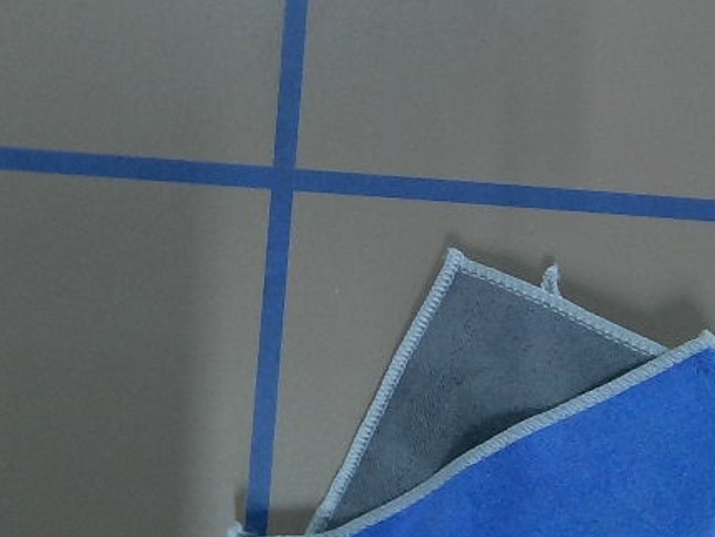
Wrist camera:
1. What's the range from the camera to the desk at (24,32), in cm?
34.0
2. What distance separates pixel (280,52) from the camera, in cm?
34.5
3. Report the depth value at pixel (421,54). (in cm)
34.8
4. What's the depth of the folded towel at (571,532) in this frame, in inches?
12.9
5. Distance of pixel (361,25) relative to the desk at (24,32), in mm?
149
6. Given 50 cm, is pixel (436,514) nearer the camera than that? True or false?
True.
